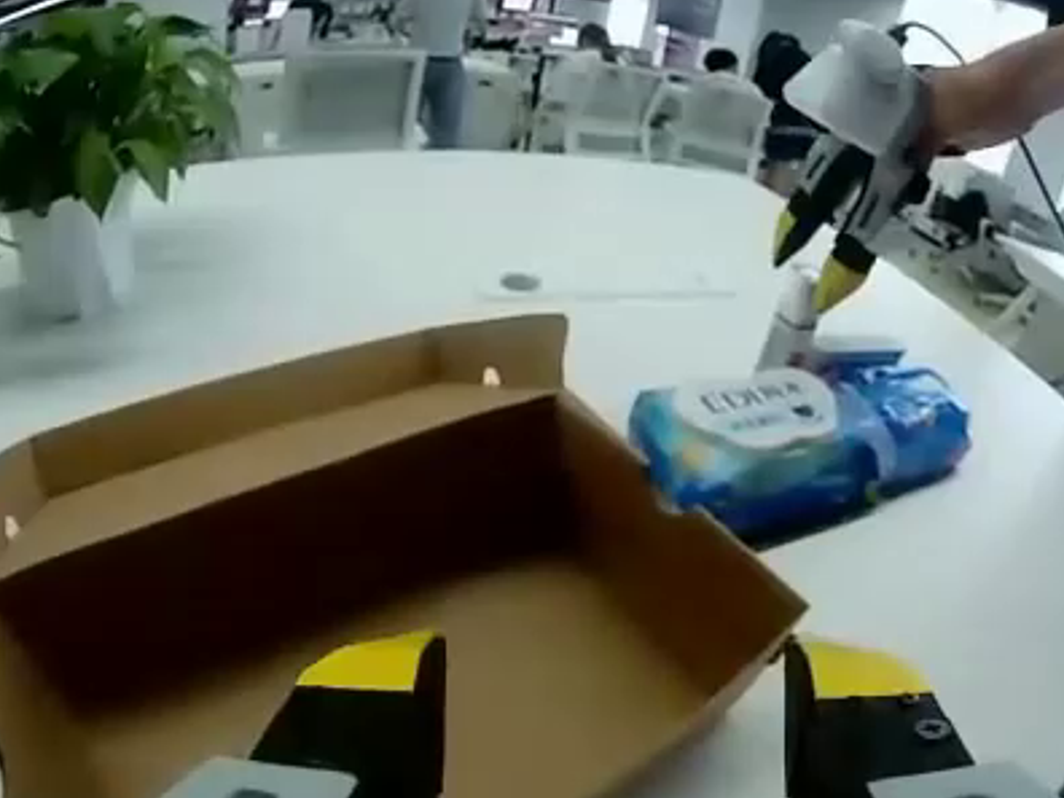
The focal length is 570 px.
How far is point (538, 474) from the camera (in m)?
0.281
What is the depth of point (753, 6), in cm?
552.3
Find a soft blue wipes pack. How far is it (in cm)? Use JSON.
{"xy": [785, 452], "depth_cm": 31.0}
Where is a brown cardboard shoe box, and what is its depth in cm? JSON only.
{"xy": [165, 554], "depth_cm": 17.7}
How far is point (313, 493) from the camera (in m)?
0.212
